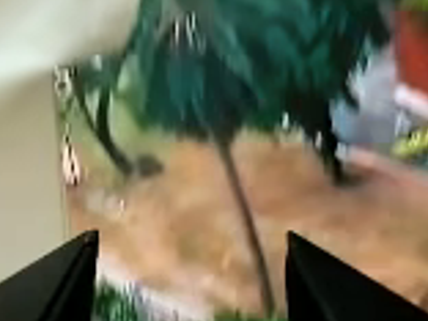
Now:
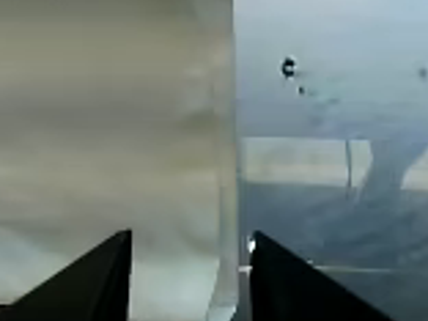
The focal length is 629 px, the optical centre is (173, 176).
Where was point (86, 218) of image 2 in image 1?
out of view
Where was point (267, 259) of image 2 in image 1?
on the gripper
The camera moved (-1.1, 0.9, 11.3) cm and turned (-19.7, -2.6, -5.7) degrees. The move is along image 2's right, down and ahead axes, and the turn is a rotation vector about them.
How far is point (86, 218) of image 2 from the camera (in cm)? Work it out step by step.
In image 1: out of view, so can't triangulate
Estimated depth ≈ 29.3 cm
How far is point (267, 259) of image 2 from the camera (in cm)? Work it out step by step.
In image 1: it moves with the camera, so can't triangulate
Estimated depth ≈ 14.5 cm
